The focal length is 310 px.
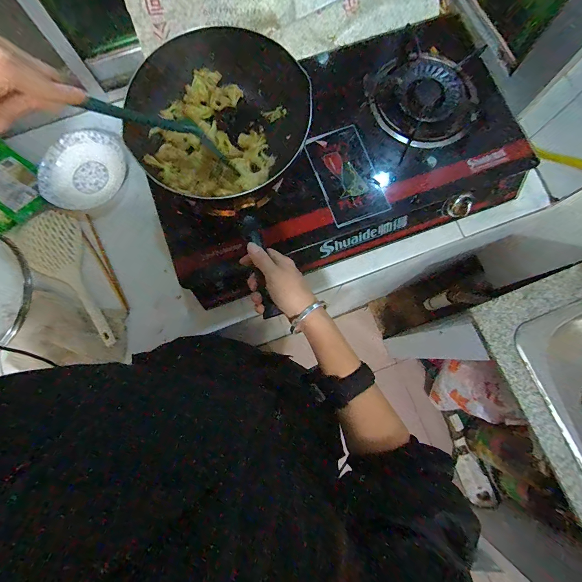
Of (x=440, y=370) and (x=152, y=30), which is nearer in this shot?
(x=152, y=30)

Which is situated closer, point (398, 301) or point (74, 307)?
point (74, 307)

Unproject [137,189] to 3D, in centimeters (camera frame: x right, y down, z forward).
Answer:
(-33.6, -22.3, 68.4)

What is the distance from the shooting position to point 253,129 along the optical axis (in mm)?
531

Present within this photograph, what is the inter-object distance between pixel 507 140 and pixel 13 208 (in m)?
0.955

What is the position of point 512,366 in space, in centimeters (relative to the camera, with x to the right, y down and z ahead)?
(43.2, 14.8, 60.8)

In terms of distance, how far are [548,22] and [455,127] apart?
0.252 m

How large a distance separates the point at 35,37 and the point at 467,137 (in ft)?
2.708

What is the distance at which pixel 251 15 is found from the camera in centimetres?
66.3

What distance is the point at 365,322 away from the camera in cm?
136.5

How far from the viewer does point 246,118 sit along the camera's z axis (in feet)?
1.757

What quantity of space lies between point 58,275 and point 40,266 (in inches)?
1.39

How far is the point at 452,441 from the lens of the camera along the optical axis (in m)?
1.202

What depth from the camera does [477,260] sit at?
1.072m

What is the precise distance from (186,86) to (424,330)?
41.24 inches

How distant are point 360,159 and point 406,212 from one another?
131mm

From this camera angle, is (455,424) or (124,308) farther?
(455,424)

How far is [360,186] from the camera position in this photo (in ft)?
1.909

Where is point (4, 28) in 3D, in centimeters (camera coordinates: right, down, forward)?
(-50.1, -46.0, 55.1)

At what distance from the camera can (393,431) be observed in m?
0.326

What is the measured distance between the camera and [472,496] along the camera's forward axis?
3.654 ft
